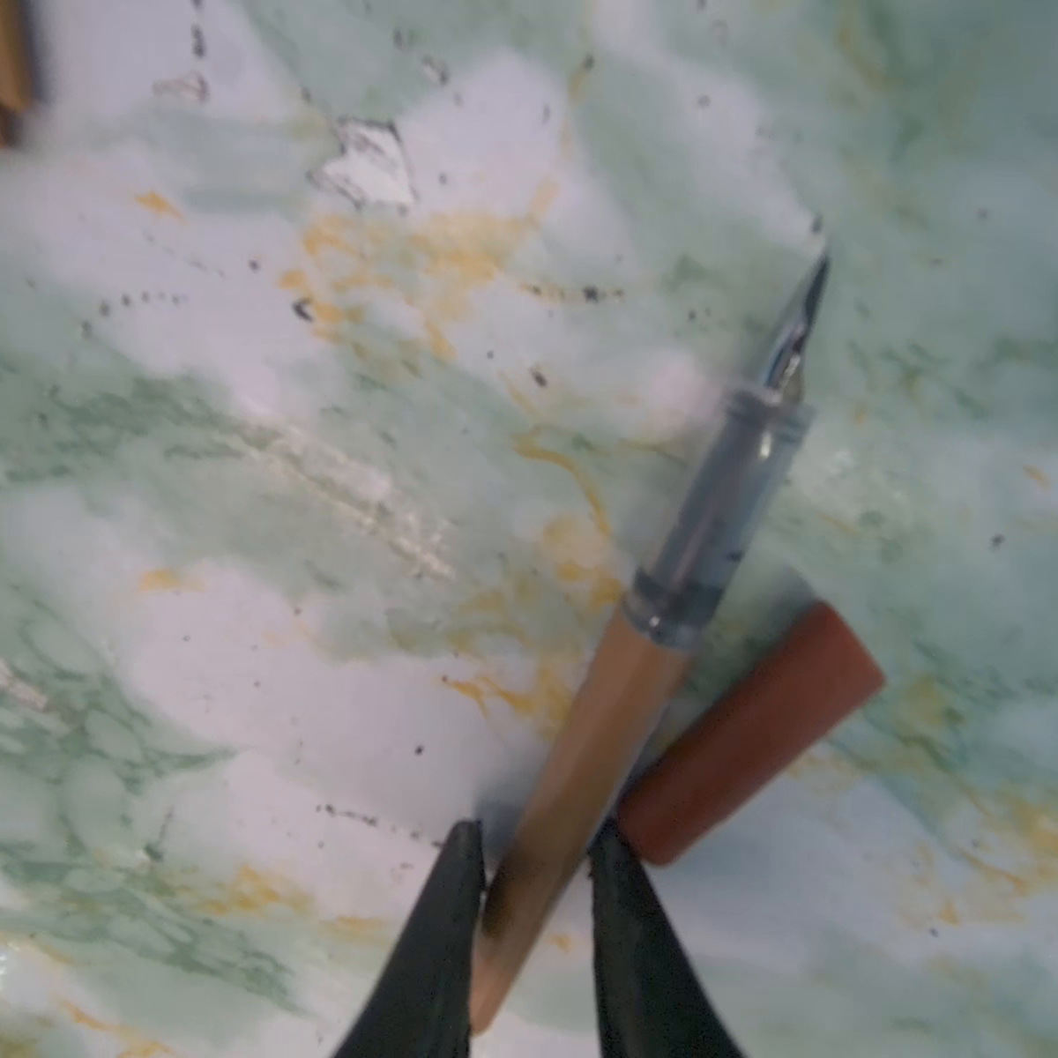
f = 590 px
Q1. Would a gripper starting at the left edge of the image have more or less risk of hitting the brown cap seen at (813, 677) than one at the right edge?
A1. less

Q2. Laying a cloth over one half of the frame, left or right, which half leaves the brown cap seen at (813, 677) uncovered?
A2. left

